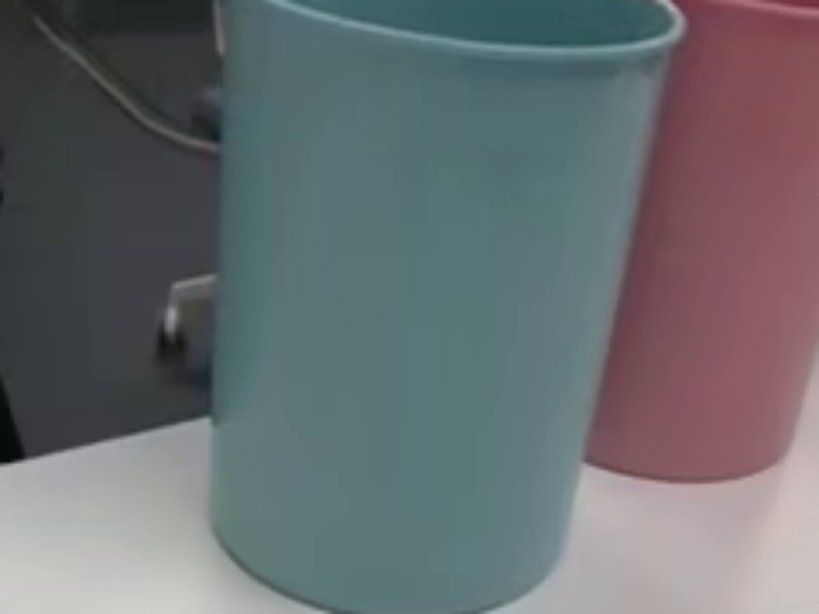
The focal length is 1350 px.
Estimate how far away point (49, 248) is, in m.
2.649
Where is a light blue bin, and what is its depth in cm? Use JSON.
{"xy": [426, 217], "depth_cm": 39.3}
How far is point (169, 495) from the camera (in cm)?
51.9
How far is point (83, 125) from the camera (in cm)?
321.7
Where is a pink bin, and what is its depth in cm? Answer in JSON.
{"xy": [769, 128], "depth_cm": 50.7}
